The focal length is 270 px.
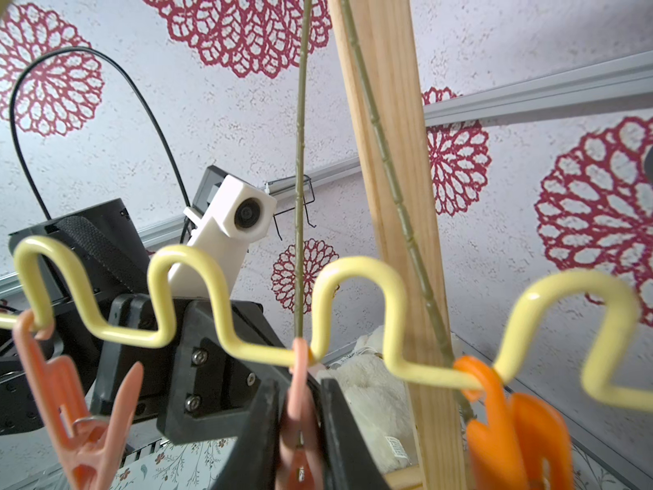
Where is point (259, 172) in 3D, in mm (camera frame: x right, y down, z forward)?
(-134, -134, 529)

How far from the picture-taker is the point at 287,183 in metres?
0.531

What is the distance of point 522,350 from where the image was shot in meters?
0.090

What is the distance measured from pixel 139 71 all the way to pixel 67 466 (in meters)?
0.516

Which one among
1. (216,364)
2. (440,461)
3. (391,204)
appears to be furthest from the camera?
(440,461)

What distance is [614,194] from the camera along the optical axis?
1.033 ft

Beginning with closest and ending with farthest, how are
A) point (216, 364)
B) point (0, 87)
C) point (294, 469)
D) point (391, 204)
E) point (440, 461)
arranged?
point (294, 469), point (216, 364), point (391, 204), point (440, 461), point (0, 87)

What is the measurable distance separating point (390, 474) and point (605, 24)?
49.4 centimetres

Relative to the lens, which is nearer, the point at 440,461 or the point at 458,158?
the point at 440,461

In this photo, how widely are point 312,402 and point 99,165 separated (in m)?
0.541

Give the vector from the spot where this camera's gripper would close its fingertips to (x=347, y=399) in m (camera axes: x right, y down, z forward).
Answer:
(0.037, 0.150, 0.292)

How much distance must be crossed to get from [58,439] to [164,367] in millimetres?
46

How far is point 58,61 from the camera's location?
37.4 centimetres

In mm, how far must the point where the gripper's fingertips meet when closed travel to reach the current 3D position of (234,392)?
64

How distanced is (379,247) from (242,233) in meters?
0.117

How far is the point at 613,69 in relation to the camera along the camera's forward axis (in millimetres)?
255

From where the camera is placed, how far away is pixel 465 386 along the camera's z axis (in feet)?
0.297

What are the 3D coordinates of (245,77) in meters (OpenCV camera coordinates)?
(-0.148, -0.283, 0.478)

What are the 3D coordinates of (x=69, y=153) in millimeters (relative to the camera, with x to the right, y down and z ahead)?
(-424, -141, 406)

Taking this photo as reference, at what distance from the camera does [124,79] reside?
0.401 meters

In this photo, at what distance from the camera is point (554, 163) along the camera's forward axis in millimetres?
353

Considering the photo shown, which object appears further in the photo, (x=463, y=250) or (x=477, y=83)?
(x=463, y=250)

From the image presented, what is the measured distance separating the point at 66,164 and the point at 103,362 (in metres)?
0.464

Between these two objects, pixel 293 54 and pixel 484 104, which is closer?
pixel 484 104

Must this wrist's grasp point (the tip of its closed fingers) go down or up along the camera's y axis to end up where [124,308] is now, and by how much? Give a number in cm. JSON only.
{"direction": "up", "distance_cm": 1.9}

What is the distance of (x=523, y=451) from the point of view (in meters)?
0.092

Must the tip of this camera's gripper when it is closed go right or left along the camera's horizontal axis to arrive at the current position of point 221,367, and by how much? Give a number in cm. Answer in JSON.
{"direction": "left", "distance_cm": 4.7}
